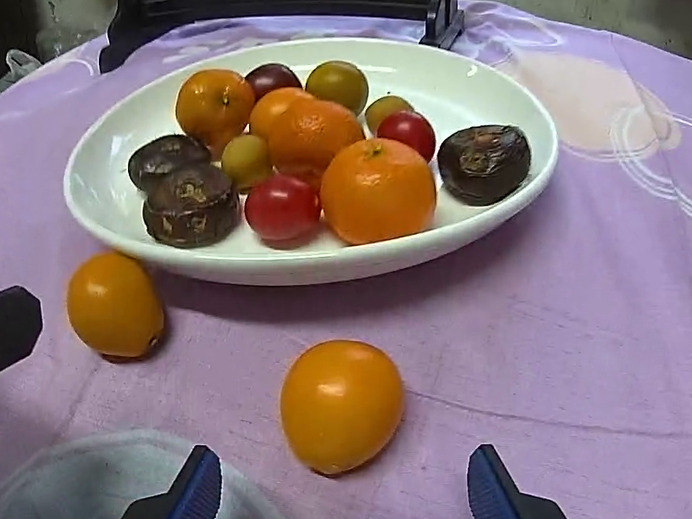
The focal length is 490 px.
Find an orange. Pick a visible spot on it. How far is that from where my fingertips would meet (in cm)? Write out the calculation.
Where the fingertips would meet: at (350, 464), depth ≈ 12.9 cm
Orange: at (341, 392), depth ≈ 13.0 cm
Ahead = object depth − fingertip depth = 13.0 − 12.9 = 0.1 cm
Right of the fingertips ≈ -0.2 cm
Down from the fingertips ≈ -2.0 cm
Straight-line distance = √(ahead² + right² + down²) = √(0.1² + (-0.2)² + (-2.0)²) = 2.0 cm
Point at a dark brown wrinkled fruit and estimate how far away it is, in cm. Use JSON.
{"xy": [162, 155], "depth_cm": 21.5}
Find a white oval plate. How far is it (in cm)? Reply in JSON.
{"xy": [459, 91], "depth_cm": 27.4}
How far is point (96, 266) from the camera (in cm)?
15.9
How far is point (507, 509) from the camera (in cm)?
9.1
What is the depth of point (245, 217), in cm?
19.3
